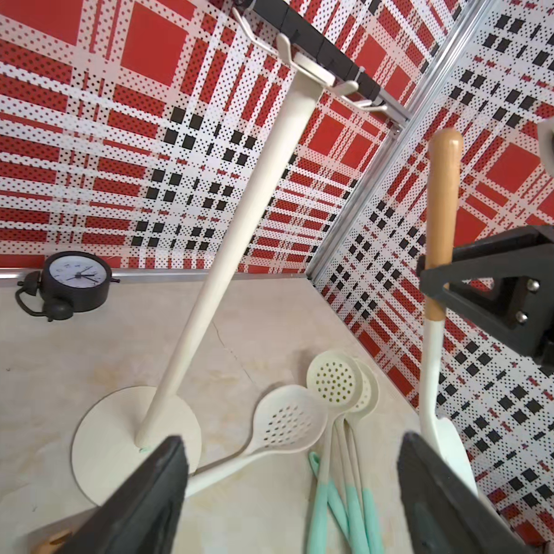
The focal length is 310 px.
[request] Before grasping the wooden handle @ (448, 143), what lateral and vertical alignment move is needed?
[reply] right 9.7cm, then up 6.9cm
[request] Would moving the gripper 20cm in its pointing direction leave it still before the wooden handle @ (448, 143)? (Y/N)
[reply] N
